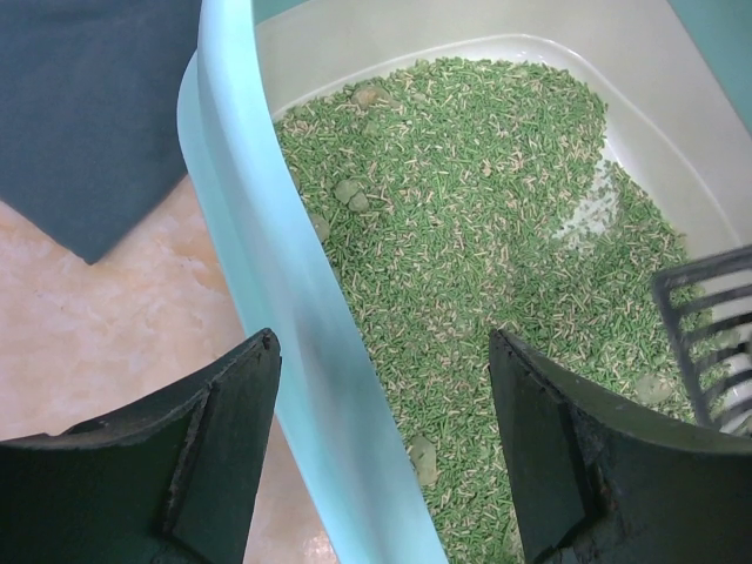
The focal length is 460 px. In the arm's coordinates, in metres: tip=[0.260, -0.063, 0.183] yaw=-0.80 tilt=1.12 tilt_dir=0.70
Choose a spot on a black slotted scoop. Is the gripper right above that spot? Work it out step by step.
Black slotted scoop: pixel (703, 270)
Going straight down, the gripper lands at: (352, 370)
Error right in the picture ≈ 0.126 m
Error up in the picture ≈ 0.031 m
Picture right, in the arm's axes = (cos(yaw), sin(yaw)) = (cos(-0.80), sin(-0.80)) = (0.697, -0.717)
Picture up, in the arm's axes = (-sin(yaw), cos(yaw)) = (0.717, 0.697)
Move = error right × picture right + error up × picture up = 0.126 × (0.697, -0.717) + 0.031 × (0.717, 0.697) = (0.110, -0.069) m
Target = tip + move = (0.260, -0.063) + (0.110, -0.069) = (0.370, -0.132) m
Length of the move = √(0.110² + (-0.069)²) = 0.130 m
Lined up (within 0.02 m)? 0.130 ≥ 0.02, so no
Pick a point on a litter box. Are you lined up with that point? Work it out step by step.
Litter box: pixel (632, 44)
Going straight down, the gripper lands at: (352, 370)
Error right in the picture ≈ 0.190 m
Error up in the picture ≈ 0.226 m
Picture right, in the arm's axes = (cos(yaw), sin(yaw)) = (cos(-0.80), sin(-0.80)) = (0.697, -0.717)
Picture up, in the arm's axes = (-sin(yaw), cos(yaw)) = (0.717, 0.697)
Move = error right × picture right + error up × picture up = 0.190 × (0.697, -0.717) + 0.226 × (0.717, 0.697) = (0.294, 0.021) m
Target = tip + move = (0.260, -0.063) + (0.294, 0.021) = (0.554, -0.042) m
Length of the move = √(0.294² + 0.021²) = 0.295 m
Lined up (within 0.02 m)? 0.295 ≥ 0.02, so no
